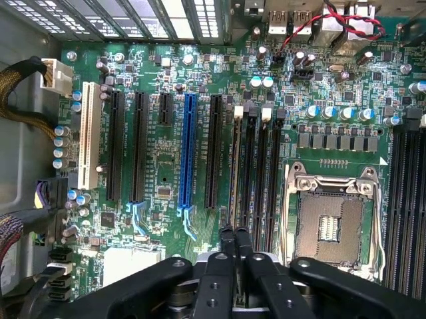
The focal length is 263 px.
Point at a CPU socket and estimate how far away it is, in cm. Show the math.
Pixel: (329, 222)
Opposite edges: (282, 217), (380, 223)
Span in pixels = sqrt((380 - 282)^2 + (223 - 217)^2) = 98 px
Real span: about 7.7 cm
Distance from the camera = focal length * real span / span in pixels = 263 * 7.7 / 98 = 20.7 cm
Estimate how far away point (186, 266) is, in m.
0.10
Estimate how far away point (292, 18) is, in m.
0.19
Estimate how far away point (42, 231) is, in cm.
17.2
